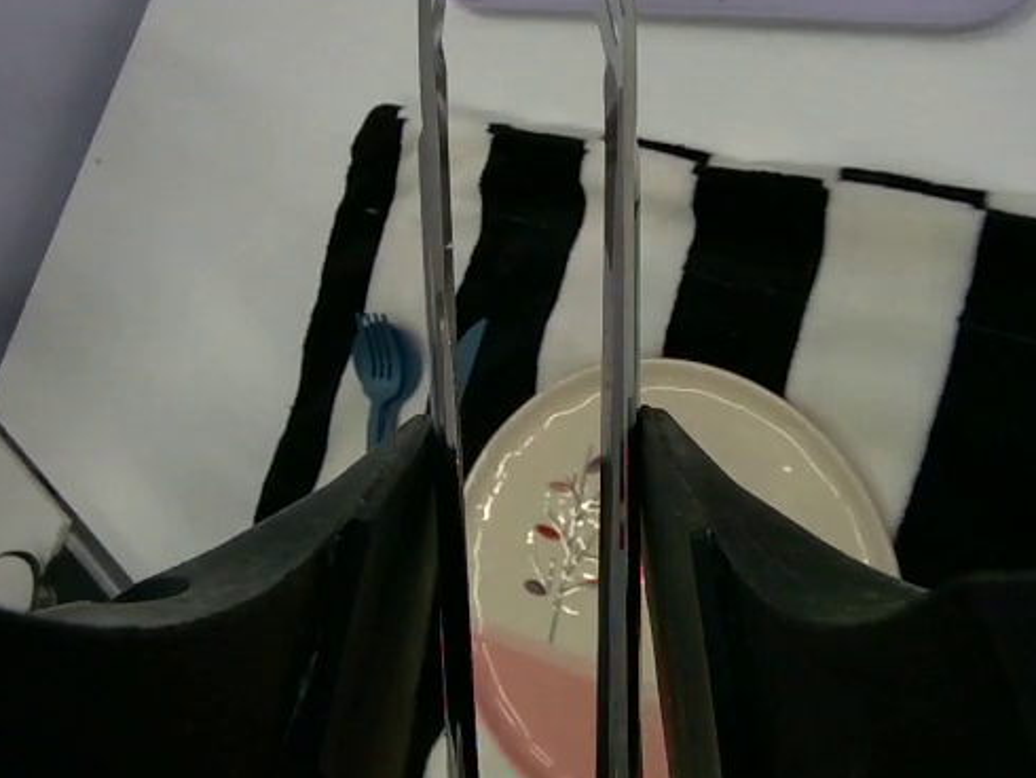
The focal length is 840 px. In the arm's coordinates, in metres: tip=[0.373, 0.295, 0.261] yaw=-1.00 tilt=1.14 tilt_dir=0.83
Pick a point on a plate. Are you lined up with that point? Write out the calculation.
Plate: at (535, 476)
Spot straight below the gripper: (817, 458)
Offset right in the picture ≈ -0.133 m
Offset up in the picture ≈ -0.005 m
Picture right, in the arm's axes = (cos(yaw), sin(yaw)) = (cos(-1.00), sin(-1.00)) = (0.540, -0.841)
Picture up, in the arm's axes = (-sin(yaw), cos(yaw)) = (0.841, 0.540)
Move = offset right × picture right + offset up × picture up = -0.133 × (0.540, -0.841) + (-0.005) × (0.841, 0.540) = (-0.076, 0.109) m
Target = tip + move = (0.373, 0.295) + (-0.076, 0.109) = (0.297, 0.404) m
Distance to move = √((-0.076)² + 0.109²) = 0.133 m
Lined up (within 0.02 m)? 0.133 ≥ 0.02, so no
